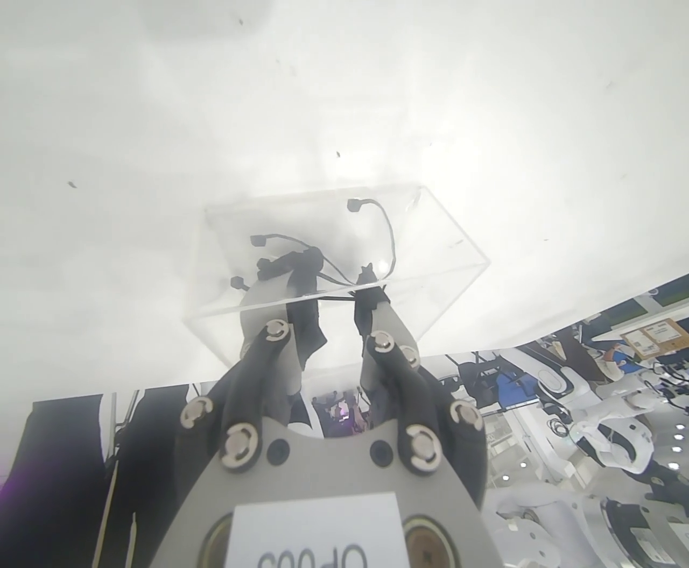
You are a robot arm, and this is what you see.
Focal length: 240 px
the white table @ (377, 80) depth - 7 centimetres
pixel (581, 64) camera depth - 8 centimetres
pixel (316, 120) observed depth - 7 centimetres
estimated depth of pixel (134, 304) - 11 centimetres
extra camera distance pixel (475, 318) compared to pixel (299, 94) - 22 centimetres
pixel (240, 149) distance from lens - 7 centimetres
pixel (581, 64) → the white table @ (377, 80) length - 7 centimetres
